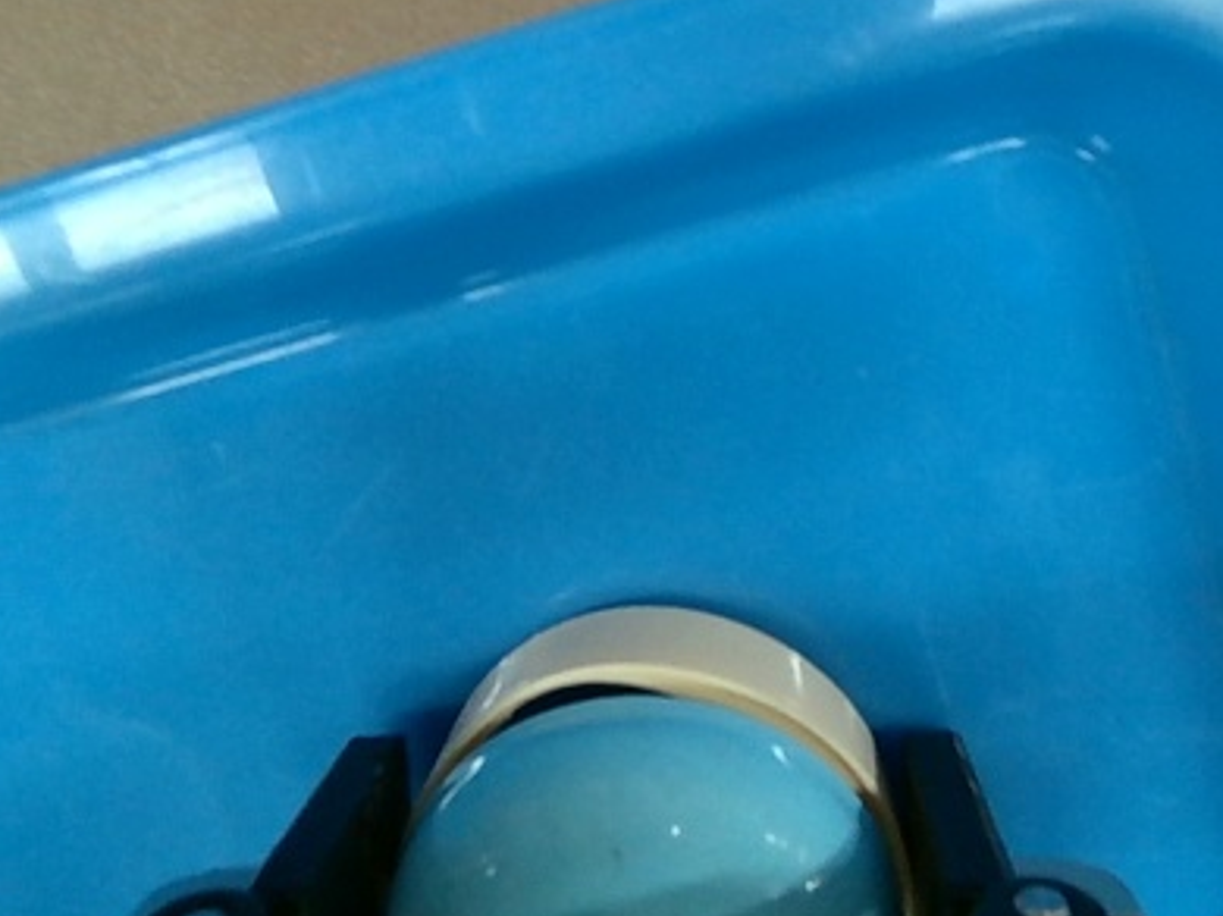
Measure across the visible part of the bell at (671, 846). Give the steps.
Physical size: about 5.4 cm
Edges: (409, 846), (901, 846)
Apparent size = 901 - 409 = 492 px
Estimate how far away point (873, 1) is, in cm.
10.9
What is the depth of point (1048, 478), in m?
0.145
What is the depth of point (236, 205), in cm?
11.4
